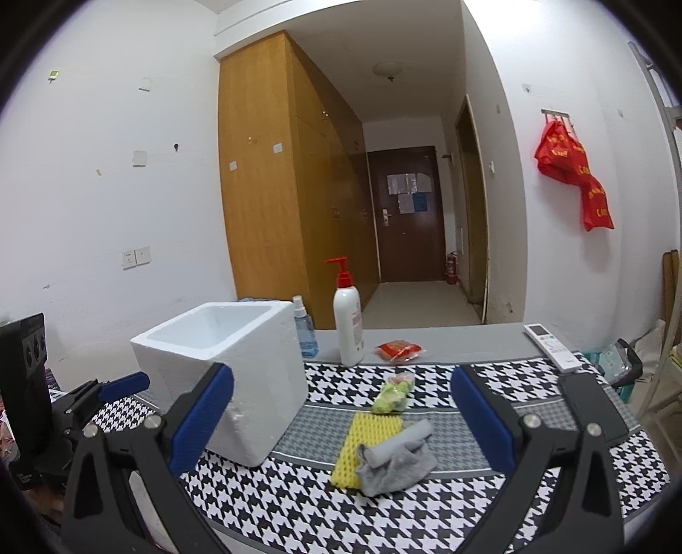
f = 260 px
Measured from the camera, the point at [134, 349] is 10 inches away.
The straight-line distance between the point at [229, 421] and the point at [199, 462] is 5 inches.
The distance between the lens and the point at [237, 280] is 69 inches.
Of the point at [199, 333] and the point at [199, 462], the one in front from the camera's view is the point at [199, 462].
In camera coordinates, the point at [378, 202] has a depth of 148 inches.
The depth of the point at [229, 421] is 9 inches.
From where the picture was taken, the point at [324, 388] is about 16 inches away.
